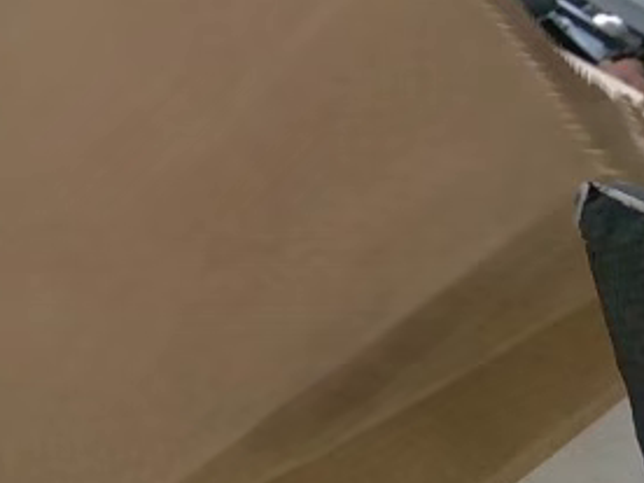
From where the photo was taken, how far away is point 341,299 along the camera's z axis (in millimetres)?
123

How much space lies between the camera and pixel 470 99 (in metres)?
0.123

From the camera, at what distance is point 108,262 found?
15.8 centimetres

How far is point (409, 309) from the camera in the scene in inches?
4.61

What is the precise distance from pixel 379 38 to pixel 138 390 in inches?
2.53

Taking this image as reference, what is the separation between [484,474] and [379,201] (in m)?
0.052

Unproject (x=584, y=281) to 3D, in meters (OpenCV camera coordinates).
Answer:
(0.030, 0.004, 0.113)

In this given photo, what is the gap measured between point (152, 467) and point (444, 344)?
4.6 centimetres

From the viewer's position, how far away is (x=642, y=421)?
3.82 inches

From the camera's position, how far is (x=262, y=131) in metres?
0.148

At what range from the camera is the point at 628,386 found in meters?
0.100

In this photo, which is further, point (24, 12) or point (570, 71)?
point (24, 12)

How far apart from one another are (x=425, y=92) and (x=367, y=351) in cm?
3.7

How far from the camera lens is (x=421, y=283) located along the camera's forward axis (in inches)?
4.61

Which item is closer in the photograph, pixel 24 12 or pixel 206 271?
pixel 206 271

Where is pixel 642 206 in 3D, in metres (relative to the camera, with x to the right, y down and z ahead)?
(0.031, -0.004, 0.095)

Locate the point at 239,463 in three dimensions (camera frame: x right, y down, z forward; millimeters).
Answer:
(-12, 30, 128)

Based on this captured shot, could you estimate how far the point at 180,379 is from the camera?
13.4cm

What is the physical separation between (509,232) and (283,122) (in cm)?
4.8

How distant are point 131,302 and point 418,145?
54 millimetres
